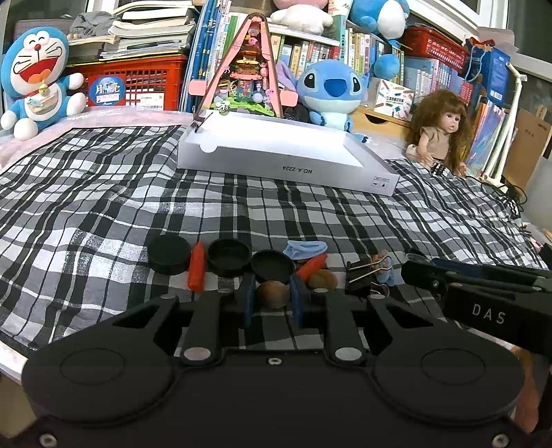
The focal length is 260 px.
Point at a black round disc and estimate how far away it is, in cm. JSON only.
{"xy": [269, 265], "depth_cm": 18.9}
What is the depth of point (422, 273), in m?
0.157
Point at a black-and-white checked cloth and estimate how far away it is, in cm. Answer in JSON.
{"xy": [83, 204], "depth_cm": 19.0}
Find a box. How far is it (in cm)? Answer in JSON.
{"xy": [282, 156], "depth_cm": 29.6}
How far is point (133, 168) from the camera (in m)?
0.274
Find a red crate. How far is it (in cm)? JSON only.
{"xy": [159, 75], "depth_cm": 46.7}
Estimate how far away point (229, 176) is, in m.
0.300
